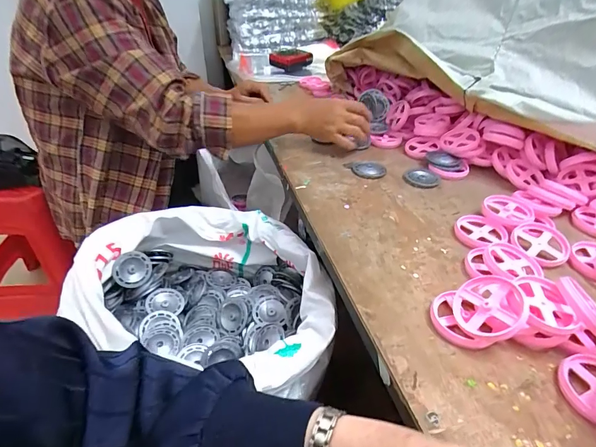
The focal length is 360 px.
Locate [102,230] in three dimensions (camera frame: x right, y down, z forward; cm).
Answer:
(-31.0, 1.1, 57.1)

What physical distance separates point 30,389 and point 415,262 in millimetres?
382

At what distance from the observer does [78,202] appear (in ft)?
2.425

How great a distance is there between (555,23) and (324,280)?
22.41 inches

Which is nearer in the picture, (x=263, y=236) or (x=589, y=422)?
(x=589, y=422)

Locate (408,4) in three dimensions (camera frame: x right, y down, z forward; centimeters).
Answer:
(29.1, -57.4, 94.6)

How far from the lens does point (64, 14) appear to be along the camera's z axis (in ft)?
1.781

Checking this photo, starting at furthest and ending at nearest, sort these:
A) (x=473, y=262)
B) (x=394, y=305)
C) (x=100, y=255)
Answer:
(x=100, y=255), (x=473, y=262), (x=394, y=305)

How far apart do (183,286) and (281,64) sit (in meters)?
0.778

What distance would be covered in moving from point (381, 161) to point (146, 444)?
561 millimetres

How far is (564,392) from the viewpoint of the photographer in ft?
1.020

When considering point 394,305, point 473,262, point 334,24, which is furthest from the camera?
point 334,24

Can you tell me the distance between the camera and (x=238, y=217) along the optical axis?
2.181 feet

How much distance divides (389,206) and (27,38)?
0.665 m

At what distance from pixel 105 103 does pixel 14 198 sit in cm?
58.4

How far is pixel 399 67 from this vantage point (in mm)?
784

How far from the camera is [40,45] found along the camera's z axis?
585 mm

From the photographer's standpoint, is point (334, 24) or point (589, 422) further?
point (334, 24)

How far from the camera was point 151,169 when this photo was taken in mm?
754

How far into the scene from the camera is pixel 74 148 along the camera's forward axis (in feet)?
2.261

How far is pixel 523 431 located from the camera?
285mm

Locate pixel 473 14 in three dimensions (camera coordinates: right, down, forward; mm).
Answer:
(369, -437, 756)

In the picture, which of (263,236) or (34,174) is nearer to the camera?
(263,236)
